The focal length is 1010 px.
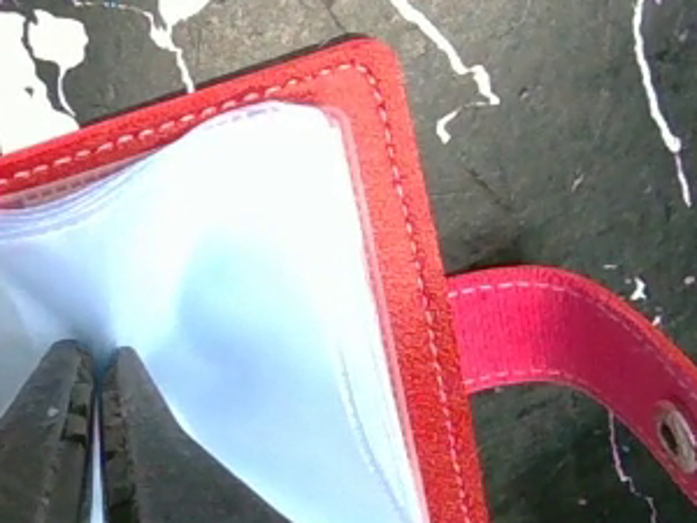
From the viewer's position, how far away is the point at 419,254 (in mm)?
157

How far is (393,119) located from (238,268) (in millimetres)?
31

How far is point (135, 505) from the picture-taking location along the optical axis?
0.084 meters

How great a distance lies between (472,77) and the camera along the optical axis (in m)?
0.152

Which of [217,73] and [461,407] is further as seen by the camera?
[461,407]

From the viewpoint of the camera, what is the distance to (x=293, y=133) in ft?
0.466

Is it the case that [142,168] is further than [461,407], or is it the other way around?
[461,407]

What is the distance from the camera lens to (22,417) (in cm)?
10.7

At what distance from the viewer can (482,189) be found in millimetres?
160

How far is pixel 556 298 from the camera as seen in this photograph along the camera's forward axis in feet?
0.531

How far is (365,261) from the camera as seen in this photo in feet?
0.497

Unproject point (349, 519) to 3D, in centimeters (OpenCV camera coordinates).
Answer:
(0.0, 4.0, 16.2)

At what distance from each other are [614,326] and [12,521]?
0.096 m

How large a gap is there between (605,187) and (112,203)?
3.03 inches

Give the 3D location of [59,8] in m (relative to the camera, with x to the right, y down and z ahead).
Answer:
(-0.038, -0.034, 0.128)

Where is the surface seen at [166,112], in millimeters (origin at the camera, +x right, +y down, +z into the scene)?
(-25, -21, 138)

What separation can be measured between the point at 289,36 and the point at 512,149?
40 mm

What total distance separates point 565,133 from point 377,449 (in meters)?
0.055

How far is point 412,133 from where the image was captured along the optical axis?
15.2 cm

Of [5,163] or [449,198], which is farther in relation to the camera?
[449,198]

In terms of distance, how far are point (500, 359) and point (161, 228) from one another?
0.061 m
